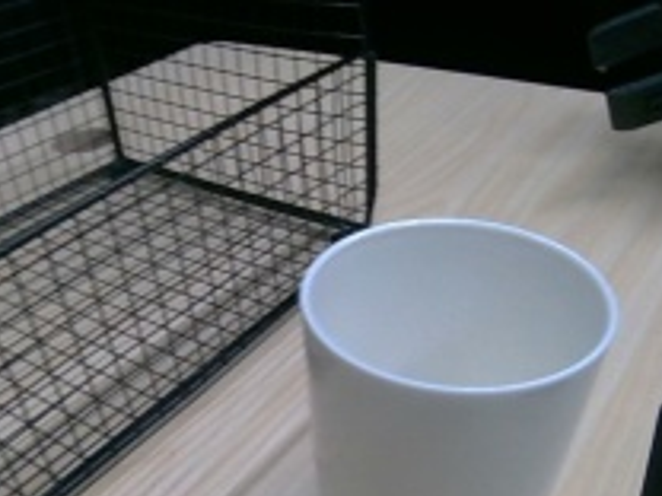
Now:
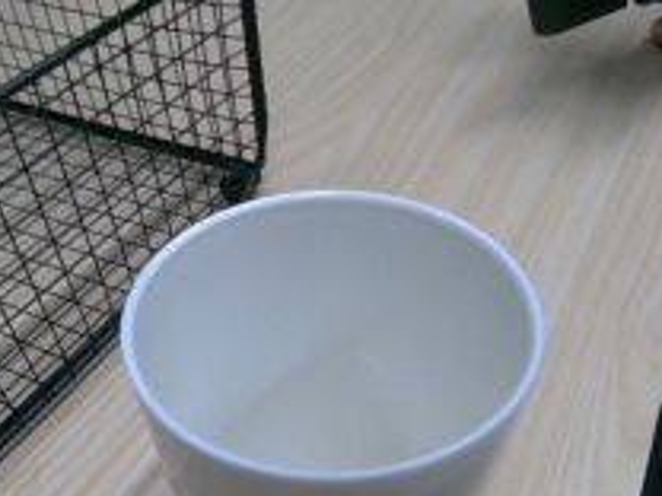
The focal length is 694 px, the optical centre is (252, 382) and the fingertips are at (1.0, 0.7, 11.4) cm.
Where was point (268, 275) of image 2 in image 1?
[392, 285]
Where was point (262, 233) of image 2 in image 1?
[394, 249]
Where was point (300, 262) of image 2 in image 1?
[419, 276]
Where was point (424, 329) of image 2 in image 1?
[517, 333]
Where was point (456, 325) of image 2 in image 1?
[545, 327]
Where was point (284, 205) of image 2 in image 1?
[415, 227]
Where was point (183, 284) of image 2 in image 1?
[323, 290]
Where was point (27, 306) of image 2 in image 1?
[147, 338]
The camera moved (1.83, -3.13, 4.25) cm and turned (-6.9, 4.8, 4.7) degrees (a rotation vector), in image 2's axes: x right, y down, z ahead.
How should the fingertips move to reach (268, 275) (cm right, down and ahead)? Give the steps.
In image 1: (392, 285)
Lens distortion: small
With the camera's turn undone = (392, 285) rotated by (6.9, -4.8, -4.7) degrees = (323, 191)
Parallax in y = 191 - 275 = -84 px
Pixels from centre = 191 - 382 = -191 px
Depth = (focal length * move down - pixels from centre * move ahead) / parallax = (694 * (-3.13) - (-191) * 4.25) / (-84) = (-2172.22 - (-811.75)) / (-84) = -1360.47 / (-84) = 16.2 cm
Right of the camera = (x - centre x) * depth / focal length = (268 - 252) * 16.2 / 694 = 0.4 cm
Down from the camera = (y - centre y) * depth / focal length = (275 - 382) * 16.2 / 694 = -2.5 cm
Offset = (right, down, depth) - fingertips = (0.4, -2.5, 16.2) - (1.0, 0.7, 11.4) = (-0.6, -3.2, 4.8) cm
If I closed now, would that point be between the fingertips? no
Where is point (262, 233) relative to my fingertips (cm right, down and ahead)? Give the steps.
In image 1: (394, 249)
Lens distortion: small
With the camera's turn undone = (394, 249) rotated by (6.9, -4.8, -4.7) degrees = (323, 153)
Parallax in y = 153 - 233 = -80 px
Pixels from centre = 153 - 382 = -229 px
Depth = (focal length * move down - pixels from centre * move ahead) / parallax = (694 * (-3.13) - (-229) * 4.25) / (-80) = (-2172.22 - (-973.25)) / (-80) = -1198.97 / (-80) = 15.0 cm
Right of the camera = (x - centre x) * depth / focal length = (262 - 252) * 15.0 / 694 = 0.2 cm
Down from the camera = (y - centre y) * depth / focal length = (233 - 382) * 15.0 / 694 = -3.2 cm
Offset = (right, down, depth) - fingertips = (0.2, -3.2, 15.0) - (1.0, 0.7, 11.4) = (-0.8, -3.9, 3.6) cm
If I closed now, would that point be between the fingertips? no
